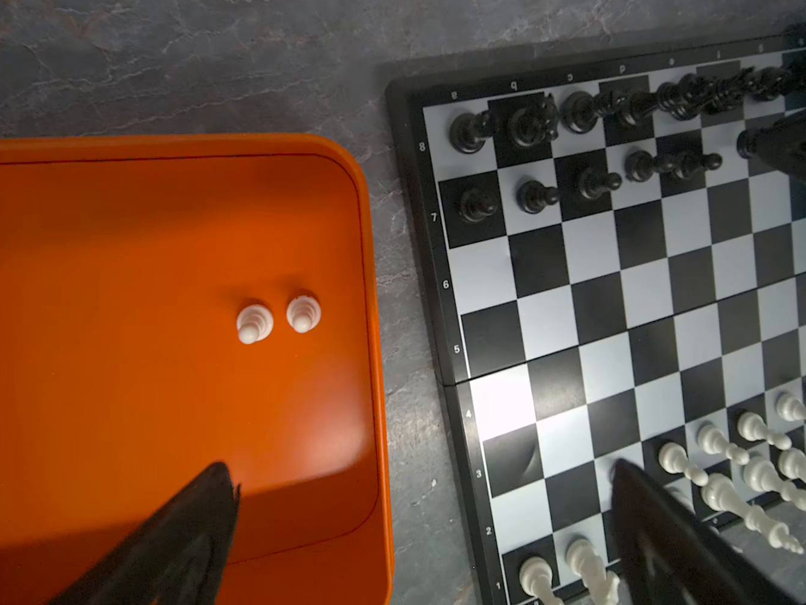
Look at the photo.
Q1. Which of left or right would make the claim 'the square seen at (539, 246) isn't on the gripper's ___' the truth, judging by the camera view?
A1. Left

Q2. If the image were mirrored left to right before planning, on which side, right or left, would the orange tray seen at (56, 269) appear?
A2. Right

